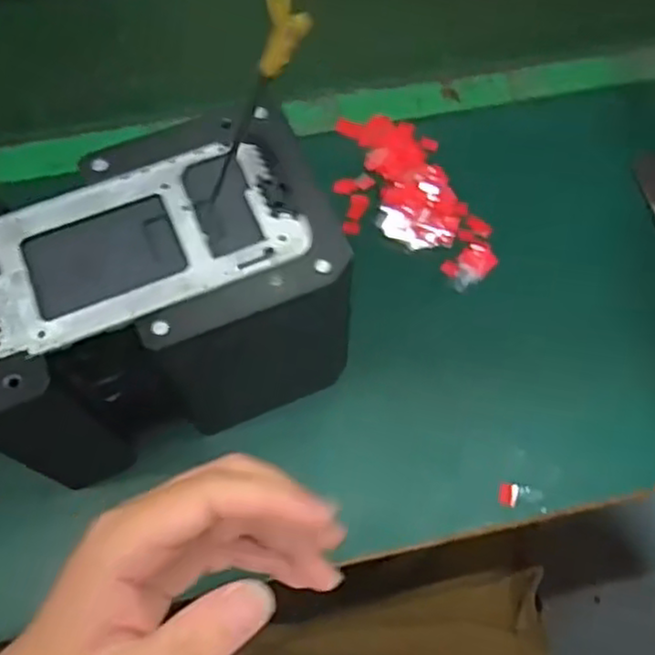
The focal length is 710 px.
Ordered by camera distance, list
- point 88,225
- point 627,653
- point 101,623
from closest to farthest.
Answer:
point 101,623, point 88,225, point 627,653

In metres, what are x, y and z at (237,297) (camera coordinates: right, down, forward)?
(-0.040, -0.014, 0.320)

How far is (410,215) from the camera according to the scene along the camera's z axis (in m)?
0.509

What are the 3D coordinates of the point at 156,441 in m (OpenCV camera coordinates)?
(-0.107, 0.071, 0.447)

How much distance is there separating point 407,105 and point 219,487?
392 mm

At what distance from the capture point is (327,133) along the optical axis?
0.543m

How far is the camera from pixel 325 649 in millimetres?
540

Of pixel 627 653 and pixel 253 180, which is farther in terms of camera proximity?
pixel 627 653

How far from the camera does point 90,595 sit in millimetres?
261

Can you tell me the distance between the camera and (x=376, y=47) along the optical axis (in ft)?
2.010

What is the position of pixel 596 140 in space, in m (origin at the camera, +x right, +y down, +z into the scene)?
(0.208, -0.144, 0.536)

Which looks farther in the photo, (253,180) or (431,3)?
(431,3)

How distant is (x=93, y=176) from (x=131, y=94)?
0.256 metres

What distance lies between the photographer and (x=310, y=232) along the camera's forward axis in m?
0.335

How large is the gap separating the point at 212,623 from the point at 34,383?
13.1cm

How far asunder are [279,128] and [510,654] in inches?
19.02

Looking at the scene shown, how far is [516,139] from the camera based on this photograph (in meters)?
0.544

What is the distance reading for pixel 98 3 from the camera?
597 mm

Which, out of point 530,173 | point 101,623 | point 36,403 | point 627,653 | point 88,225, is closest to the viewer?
point 101,623

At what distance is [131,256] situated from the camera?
1.098 ft

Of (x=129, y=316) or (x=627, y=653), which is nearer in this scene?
(x=129, y=316)

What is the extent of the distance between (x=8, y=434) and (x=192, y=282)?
0.105 meters

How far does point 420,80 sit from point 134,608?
1.584 feet
